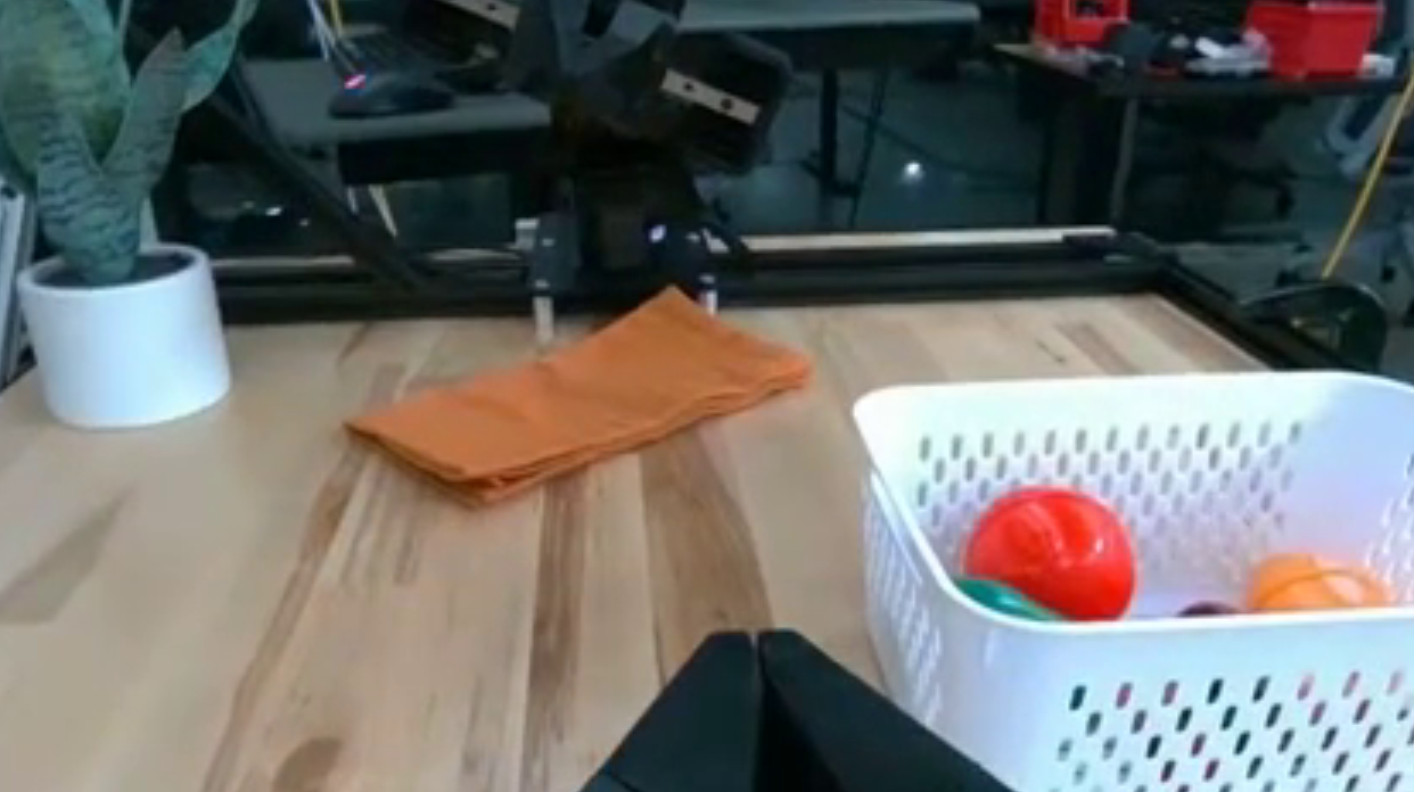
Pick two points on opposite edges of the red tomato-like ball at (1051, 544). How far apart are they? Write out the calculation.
Real span ≈ 5.4 cm
Edges: (979, 512), (1135, 582)
Apparent span = √((1135 - 979)² + (582 - 512)²) = 171 px
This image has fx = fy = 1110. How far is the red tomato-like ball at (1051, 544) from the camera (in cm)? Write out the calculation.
Depth = focal length × real span / apparent span = 1110 × 5.4 / 171 = 35.1 cm
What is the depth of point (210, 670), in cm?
38.2
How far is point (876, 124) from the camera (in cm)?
368.7
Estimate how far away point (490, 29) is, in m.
0.536
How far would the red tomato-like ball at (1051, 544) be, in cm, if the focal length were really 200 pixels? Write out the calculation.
Depth = focal length × real span / apparent span = 200 × 5.4 / 171 = 6.3 cm
